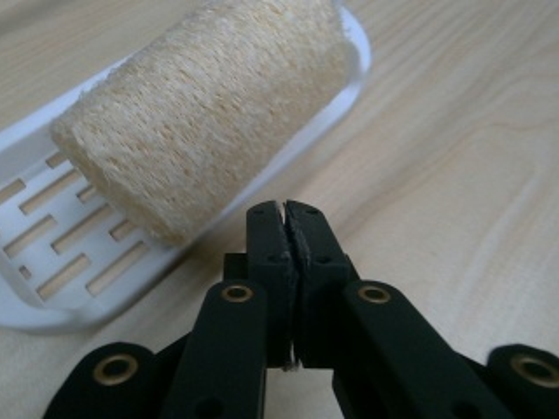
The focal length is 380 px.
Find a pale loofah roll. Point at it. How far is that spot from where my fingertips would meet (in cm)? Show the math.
Where the fingertips would meet: pixel (280, 234), depth ≈ 11.4 cm
Pale loofah roll: pixel (177, 130), depth ≈ 8.8 cm
Forward = object depth − fingertip depth = 8.8 − 11.4 = -2.6 cm
Right of the fingertips ≈ -2.6 cm
Down from the fingertips ≈ -2.6 cm
Distance = √(forward² + right² + down²) = √((-2.6)² + (-2.6)² + (-2.6)²) = 4.5 cm
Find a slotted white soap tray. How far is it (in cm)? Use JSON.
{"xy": [69, 262], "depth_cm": 11.9}
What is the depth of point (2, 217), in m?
0.122
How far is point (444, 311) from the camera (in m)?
0.124
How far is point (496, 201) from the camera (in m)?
0.143
